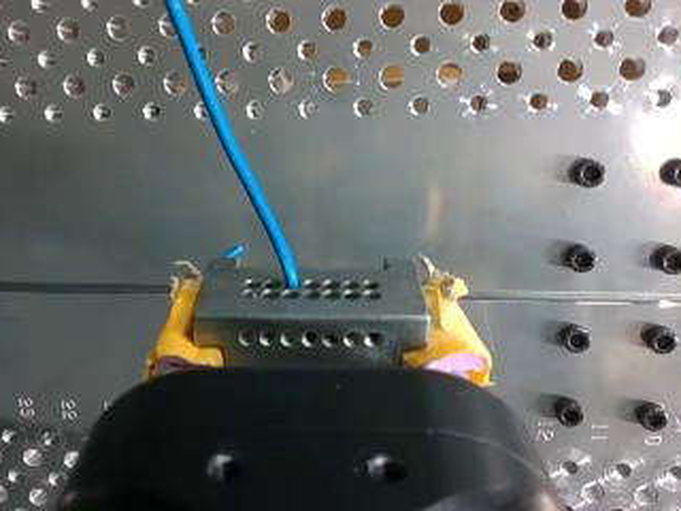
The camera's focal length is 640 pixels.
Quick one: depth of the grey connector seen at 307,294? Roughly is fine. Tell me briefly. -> Maybe 13 centimetres.
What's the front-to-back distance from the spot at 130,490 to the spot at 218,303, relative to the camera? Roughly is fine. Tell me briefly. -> About 5 centimetres further away.
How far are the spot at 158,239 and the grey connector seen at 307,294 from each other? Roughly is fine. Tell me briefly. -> Approximately 14 centimetres.
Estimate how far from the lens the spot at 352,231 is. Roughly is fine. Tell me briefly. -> Approximately 24 centimetres.
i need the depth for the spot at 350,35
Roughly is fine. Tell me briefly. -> 23 centimetres from the camera.
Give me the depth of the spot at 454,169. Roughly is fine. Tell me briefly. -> 23 centimetres from the camera.
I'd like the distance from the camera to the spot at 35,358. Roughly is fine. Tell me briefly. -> The depth is 27 centimetres.
